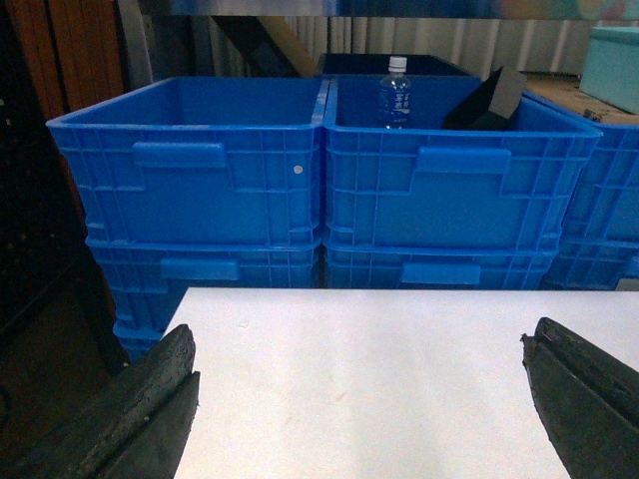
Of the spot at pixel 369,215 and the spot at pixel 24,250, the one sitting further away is the spot at pixel 24,250.
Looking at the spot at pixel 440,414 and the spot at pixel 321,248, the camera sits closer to the spot at pixel 440,414.
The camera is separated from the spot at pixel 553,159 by 0.461 m.
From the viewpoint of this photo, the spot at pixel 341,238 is 0.526 m away.
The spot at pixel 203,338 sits 0.461 m from the camera.
